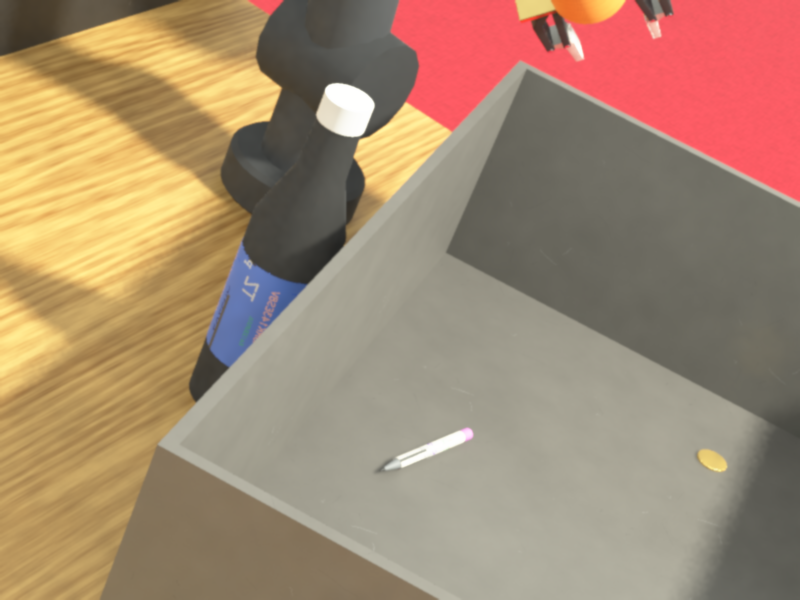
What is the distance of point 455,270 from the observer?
5.089 ft

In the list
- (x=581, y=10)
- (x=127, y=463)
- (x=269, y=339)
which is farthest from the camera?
(x=581, y=10)

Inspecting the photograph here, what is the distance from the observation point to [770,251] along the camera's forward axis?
1475 mm

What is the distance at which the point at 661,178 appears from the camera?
1481mm

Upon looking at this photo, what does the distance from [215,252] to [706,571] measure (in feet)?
1.350

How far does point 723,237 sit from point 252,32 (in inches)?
19.46

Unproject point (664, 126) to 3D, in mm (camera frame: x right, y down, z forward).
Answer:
(504, -331, 3895)

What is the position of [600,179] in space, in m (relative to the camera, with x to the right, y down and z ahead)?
(0.147, -0.088, 1.498)

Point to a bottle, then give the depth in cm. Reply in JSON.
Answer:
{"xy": [287, 236], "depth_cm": 123.0}

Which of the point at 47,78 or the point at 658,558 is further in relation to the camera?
the point at 47,78

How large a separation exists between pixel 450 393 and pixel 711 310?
22.5 centimetres

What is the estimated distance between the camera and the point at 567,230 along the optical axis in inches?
60.00

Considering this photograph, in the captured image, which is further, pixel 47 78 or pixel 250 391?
pixel 47 78

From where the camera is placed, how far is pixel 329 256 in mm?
1243

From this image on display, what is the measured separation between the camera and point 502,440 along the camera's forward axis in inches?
54.68

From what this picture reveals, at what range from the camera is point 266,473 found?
4.163 feet

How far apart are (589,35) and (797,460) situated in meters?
2.705

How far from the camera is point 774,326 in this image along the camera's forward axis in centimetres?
149.8
